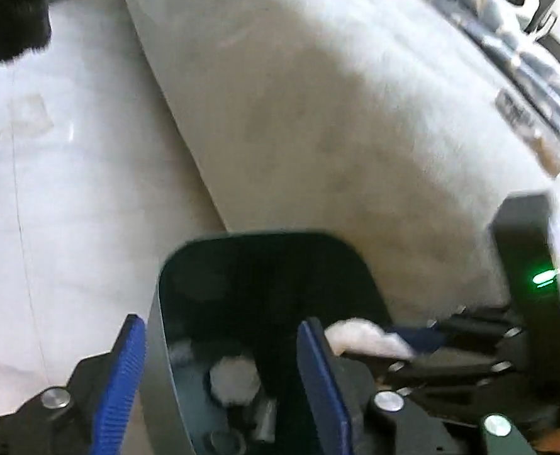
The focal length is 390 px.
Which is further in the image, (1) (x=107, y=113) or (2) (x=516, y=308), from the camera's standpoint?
(1) (x=107, y=113)

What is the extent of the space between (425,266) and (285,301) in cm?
19.8

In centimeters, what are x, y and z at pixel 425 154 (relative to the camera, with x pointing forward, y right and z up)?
(32.8, 13.2, 6.5)

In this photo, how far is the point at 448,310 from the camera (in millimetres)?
307

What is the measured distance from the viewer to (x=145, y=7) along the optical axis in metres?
0.764

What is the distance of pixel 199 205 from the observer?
0.704 meters

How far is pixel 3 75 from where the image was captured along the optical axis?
26.85 inches

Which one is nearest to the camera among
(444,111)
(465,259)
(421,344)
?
(421,344)

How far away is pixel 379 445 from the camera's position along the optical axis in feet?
0.230

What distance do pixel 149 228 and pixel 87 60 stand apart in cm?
53.3

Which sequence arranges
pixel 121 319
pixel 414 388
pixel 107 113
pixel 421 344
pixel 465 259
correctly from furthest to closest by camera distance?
pixel 107 113, pixel 121 319, pixel 465 259, pixel 421 344, pixel 414 388

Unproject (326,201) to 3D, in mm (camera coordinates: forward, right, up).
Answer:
(408, 49, 28)

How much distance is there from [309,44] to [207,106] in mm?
230

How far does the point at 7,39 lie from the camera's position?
0.326 metres

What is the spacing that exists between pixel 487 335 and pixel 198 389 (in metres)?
0.415

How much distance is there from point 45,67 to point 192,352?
75.2 cm

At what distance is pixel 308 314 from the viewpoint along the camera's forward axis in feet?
1.467

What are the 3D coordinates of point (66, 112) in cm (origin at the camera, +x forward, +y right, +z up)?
(69.9, -44.3, 24.6)

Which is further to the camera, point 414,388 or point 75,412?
point 414,388

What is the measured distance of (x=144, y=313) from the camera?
0.545 m

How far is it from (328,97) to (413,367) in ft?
0.966

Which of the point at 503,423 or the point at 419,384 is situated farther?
the point at 419,384

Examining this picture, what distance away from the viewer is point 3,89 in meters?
0.659
